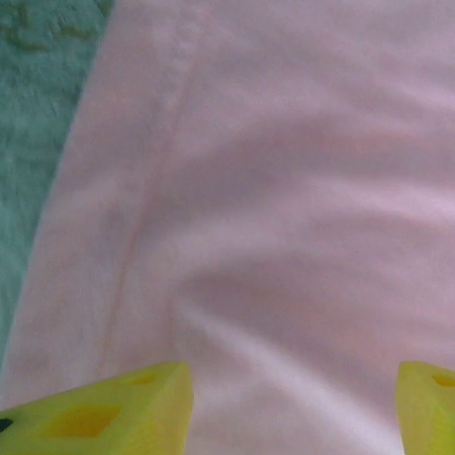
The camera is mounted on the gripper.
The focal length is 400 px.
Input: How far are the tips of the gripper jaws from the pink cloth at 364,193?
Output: Distance is 6.4 cm.
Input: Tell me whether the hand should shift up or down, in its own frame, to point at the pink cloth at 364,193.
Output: Shift up.
